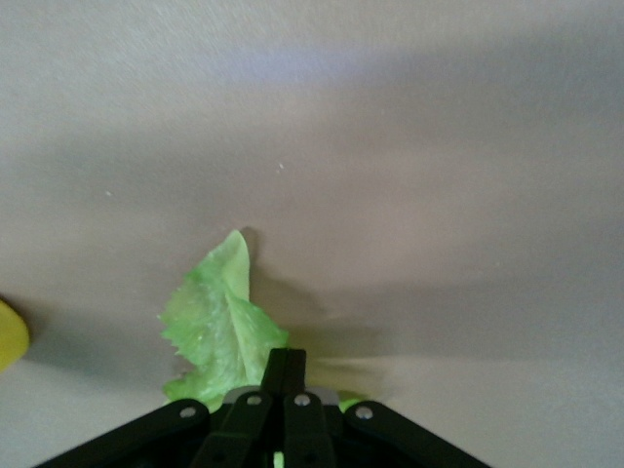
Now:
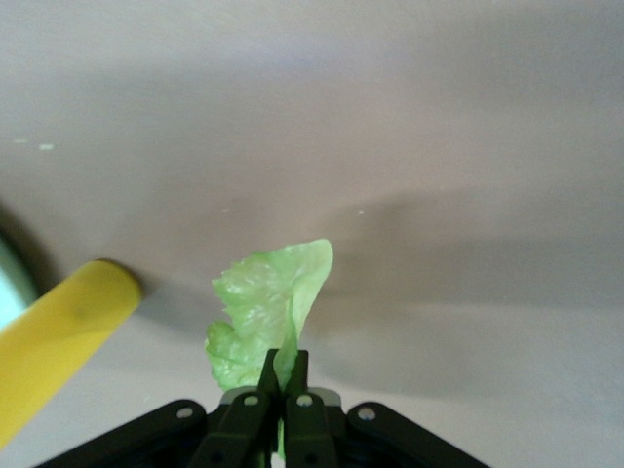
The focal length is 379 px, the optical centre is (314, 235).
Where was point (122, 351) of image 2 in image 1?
[26, 418]
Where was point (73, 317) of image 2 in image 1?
out of view
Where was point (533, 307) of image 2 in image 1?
[541, 278]
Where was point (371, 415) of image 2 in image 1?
on the gripper
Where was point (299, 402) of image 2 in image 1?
on the gripper
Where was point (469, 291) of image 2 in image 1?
[450, 266]
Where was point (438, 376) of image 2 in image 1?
[430, 398]
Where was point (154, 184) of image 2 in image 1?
[16, 174]
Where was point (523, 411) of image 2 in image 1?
[551, 434]
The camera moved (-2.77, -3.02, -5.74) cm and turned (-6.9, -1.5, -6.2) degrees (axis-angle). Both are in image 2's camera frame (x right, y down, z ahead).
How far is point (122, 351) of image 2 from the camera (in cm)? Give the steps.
Same point in image 1: (26, 418)
Lens distortion: small
Without the rotation = (26, 418) rotated by (6.9, 1.5, 6.2) degrees = (39, 333)
Shift in x = 39 - 122 = -83 px
Pixels from centre = 39 - 314 = -275 px
Depth = (focal length · move right - pixels from centre · move ahead) / shift = (379 · (-2.77) - (-275) · (-5.74)) / (-83) = (-1049.83 - 1578.5) / (-83) = -2628.33 / (-83) = 31.7 cm
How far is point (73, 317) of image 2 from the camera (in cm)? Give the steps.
Same point in image 1: out of view, so can't triangulate
Estimated depth ≈ 22.2 cm
